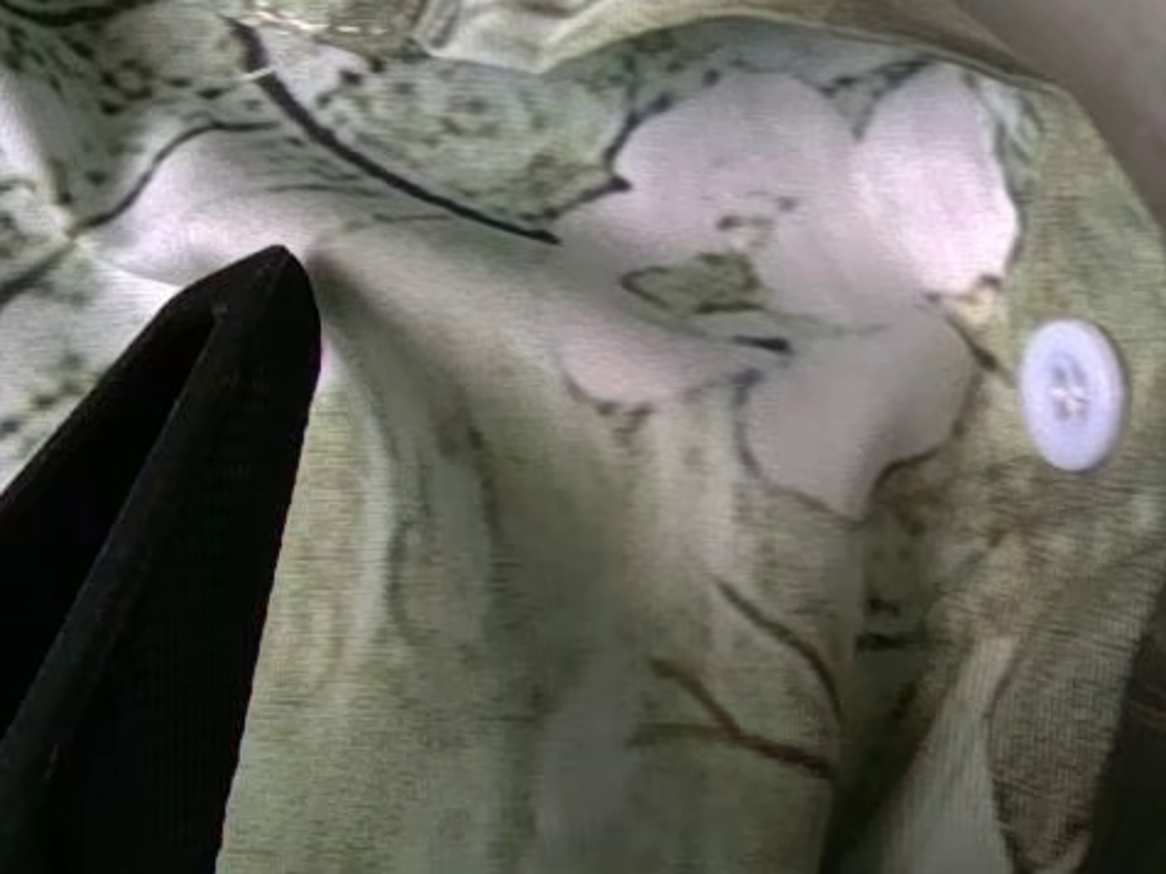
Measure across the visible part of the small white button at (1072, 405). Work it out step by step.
Real size: about 1.2 cm
Edge pixels: (1072, 319), (1072, 471)
Size in the image = 471 - 319 = 152 px
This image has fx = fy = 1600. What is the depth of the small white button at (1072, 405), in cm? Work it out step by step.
Distance from the camera = focal length * real size / size in the image = 1600 * 1.2 / 152 = 12.6 cm
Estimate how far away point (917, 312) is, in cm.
13.4
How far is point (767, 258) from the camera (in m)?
0.138
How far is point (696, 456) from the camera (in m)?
0.133
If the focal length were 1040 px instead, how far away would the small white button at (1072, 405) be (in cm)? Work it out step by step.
Distance from the camera = focal length * real size / size in the image = 1040 * 1.2 / 152 = 8.2 cm
